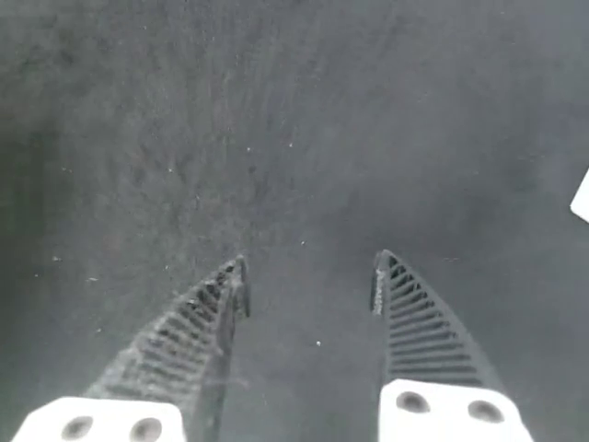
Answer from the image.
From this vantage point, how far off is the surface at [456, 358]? 90 millimeters, roughly.
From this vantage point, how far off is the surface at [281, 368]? 203 millimeters, roughly.
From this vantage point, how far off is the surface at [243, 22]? 210 millimeters, roughly.
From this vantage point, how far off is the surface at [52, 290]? 192 millimeters, roughly.
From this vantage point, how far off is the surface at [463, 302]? 219 millimeters, roughly.
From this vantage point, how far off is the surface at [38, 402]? 189 millimeters, roughly.
